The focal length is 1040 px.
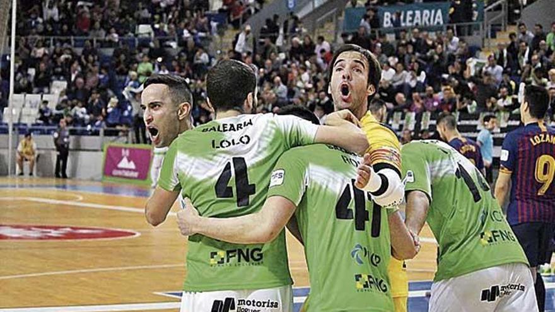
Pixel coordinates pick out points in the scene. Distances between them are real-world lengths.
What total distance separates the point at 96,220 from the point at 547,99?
11551 millimetres

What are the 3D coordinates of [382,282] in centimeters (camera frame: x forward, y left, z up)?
(412, -42, -50)

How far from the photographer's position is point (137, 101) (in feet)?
101

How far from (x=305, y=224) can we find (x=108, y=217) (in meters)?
15.1

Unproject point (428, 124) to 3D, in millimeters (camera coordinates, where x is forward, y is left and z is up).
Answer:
(22766, -3319, 693)

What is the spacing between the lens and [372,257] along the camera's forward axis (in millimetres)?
4094

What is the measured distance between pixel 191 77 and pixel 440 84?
9.39 m

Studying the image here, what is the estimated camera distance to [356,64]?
4.43m

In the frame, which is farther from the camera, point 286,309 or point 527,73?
point 527,73

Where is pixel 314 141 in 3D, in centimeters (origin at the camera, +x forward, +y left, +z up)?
(425, -15, 6)

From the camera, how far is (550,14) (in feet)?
87.9

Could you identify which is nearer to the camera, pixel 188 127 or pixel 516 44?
pixel 188 127

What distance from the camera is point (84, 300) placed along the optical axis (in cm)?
955

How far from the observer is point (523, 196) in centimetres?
825

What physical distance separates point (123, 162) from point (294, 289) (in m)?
20.0

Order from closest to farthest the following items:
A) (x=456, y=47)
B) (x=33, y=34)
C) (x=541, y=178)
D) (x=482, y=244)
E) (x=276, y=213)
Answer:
(x=276, y=213)
(x=482, y=244)
(x=541, y=178)
(x=456, y=47)
(x=33, y=34)

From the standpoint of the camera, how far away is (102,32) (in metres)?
37.9

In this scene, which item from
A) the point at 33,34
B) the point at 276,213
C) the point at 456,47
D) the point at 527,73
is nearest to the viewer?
the point at 276,213

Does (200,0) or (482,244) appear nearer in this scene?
(482,244)

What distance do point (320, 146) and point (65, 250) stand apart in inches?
395

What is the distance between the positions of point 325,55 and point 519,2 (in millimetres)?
5554

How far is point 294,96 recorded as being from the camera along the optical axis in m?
27.9

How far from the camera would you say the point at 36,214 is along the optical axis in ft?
62.3
